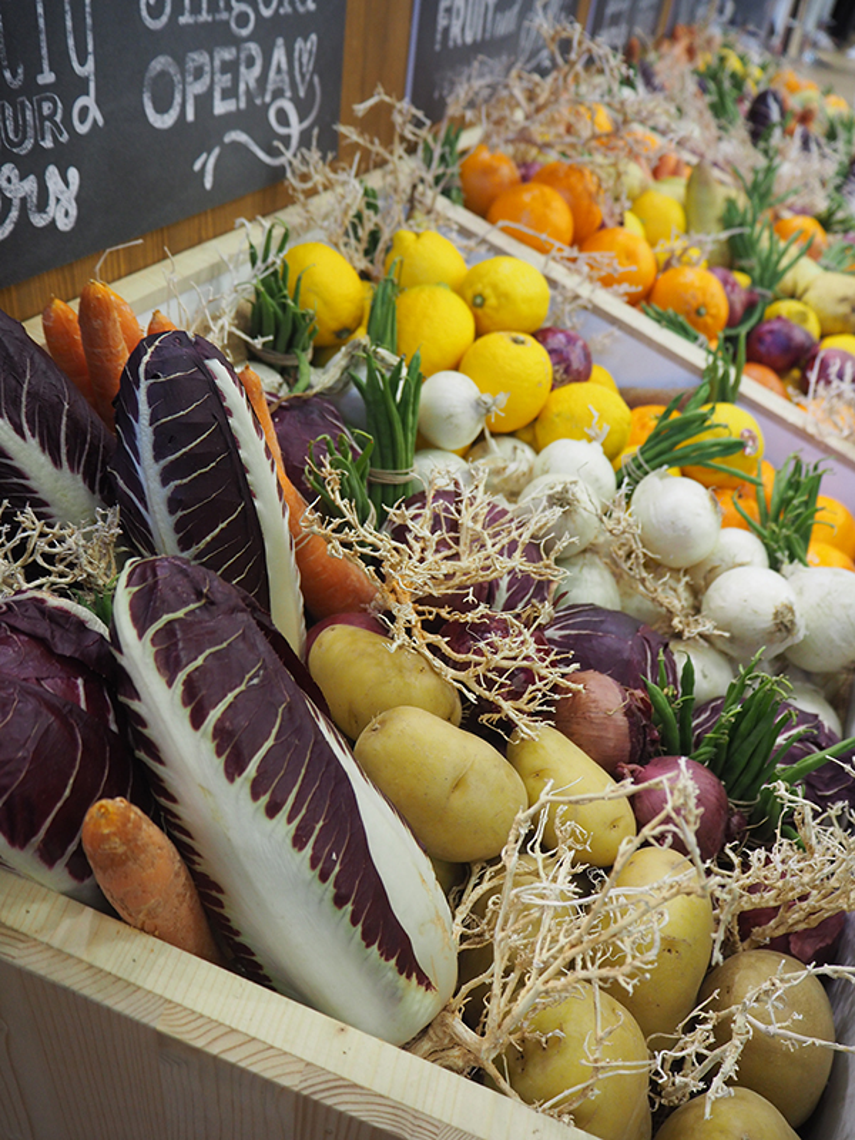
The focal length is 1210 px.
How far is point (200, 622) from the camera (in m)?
0.439
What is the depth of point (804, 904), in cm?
56.4
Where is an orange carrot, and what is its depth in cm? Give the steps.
Pixel: (308, 546)
Endpoints: (242, 369), (345, 612)
Apparent size = sqrt((345 - 242)^2 + (612 - 369)^2) = 264 px
True size: about 13.4 cm
Depth = focal length * true size / apparent size = 1210 * 13.4 / 264 = 61.4 cm
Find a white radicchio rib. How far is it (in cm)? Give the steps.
Pixel: (275, 810)
Endpoints: (130, 566), (412, 1032)
Apparent size = sqrt((412 - 130)^2 + (1032 - 566)^2) = 545 px
True size: about 19.9 cm
Depth = focal length * true size / apparent size = 1210 * 19.9 / 545 = 44.2 cm
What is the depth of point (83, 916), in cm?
44.1
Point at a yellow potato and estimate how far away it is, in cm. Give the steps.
Pixel: (674, 942)
Endpoints: (661, 1043), (664, 848)
Apparent size = sqrt((664 - 661)^2 + (1043 - 848)^2) = 195 px
True size: about 8.7 cm
Depth = focal length * true size / apparent size = 1210 * 8.7 / 195 = 54.0 cm
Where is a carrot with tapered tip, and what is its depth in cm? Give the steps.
Pixel: (146, 877)
Endpoints: (91, 805), (218, 964)
Apparent size = sqrt((218 - 91)^2 + (964 - 805)^2) = 203 px
True size: about 7.1 cm
Depth = focal length * true size / apparent size = 1210 * 7.1 / 203 = 42.3 cm
